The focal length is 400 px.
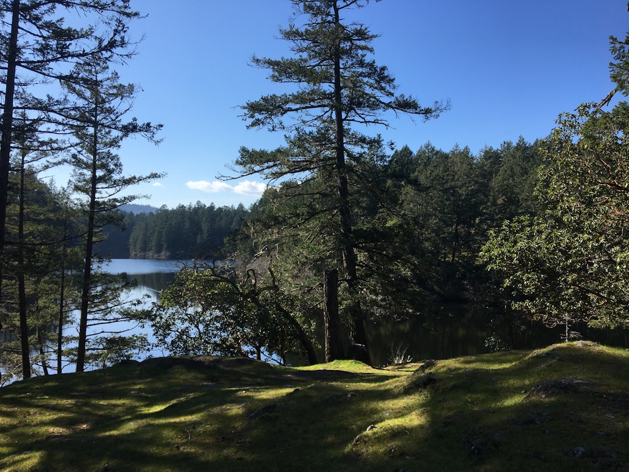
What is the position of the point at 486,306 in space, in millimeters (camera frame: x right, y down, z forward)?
(11435, 4718, 26578)

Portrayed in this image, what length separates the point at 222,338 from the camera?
16906mm

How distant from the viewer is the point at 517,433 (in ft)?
14.6

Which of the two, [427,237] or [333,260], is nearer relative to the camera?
[333,260]

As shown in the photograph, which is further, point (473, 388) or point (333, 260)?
point (333, 260)

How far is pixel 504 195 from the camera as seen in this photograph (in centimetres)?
4888

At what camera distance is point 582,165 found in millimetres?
8258

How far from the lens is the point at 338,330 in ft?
52.1

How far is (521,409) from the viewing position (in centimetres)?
497

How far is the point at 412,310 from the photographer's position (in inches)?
612

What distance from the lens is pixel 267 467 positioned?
5.12 m

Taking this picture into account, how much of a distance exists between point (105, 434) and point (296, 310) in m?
11.2

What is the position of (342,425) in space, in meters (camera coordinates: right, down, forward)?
(0.43, 2.86, 6.03)

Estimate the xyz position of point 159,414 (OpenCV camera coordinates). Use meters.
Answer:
(-3.04, 3.50, 7.84)

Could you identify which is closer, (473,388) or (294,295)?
(473,388)

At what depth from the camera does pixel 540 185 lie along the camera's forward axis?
9.57 metres

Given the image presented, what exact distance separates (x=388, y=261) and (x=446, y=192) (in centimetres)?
3243

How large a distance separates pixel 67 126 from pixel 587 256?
12.7 metres

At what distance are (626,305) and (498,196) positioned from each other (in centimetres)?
4497

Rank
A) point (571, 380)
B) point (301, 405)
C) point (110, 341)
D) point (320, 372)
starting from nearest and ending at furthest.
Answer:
point (571, 380), point (301, 405), point (320, 372), point (110, 341)

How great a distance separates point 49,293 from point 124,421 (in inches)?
633

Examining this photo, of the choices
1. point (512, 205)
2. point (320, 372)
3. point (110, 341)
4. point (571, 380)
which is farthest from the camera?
point (512, 205)

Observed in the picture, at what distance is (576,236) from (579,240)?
0.63 ft
